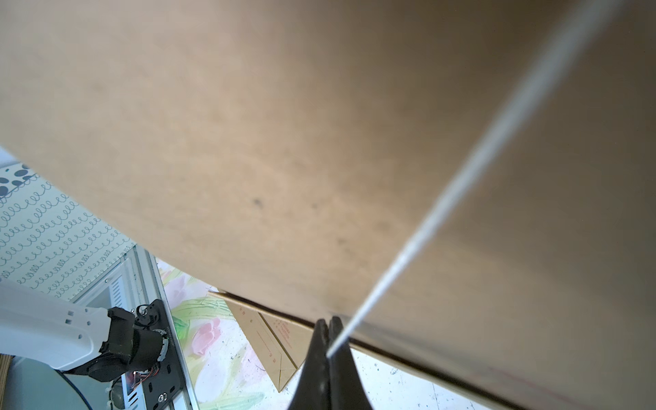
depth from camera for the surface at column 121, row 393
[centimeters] 41.9
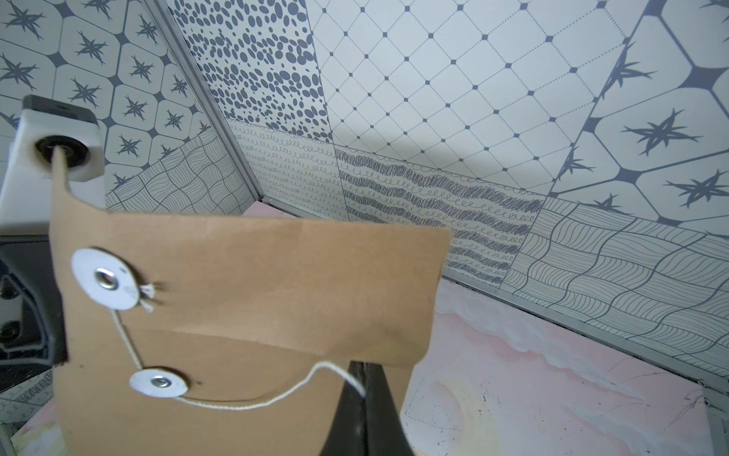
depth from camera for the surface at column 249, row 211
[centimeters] 86.2
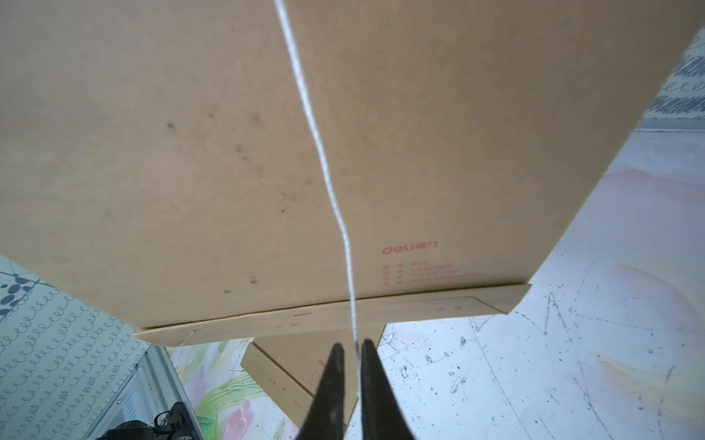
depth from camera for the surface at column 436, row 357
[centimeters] 33.2
